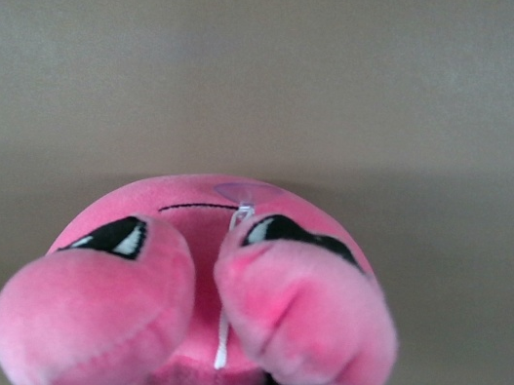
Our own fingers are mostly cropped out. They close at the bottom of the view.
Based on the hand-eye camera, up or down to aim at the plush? In the gripper's camera frame, the direction toward the plush is up.
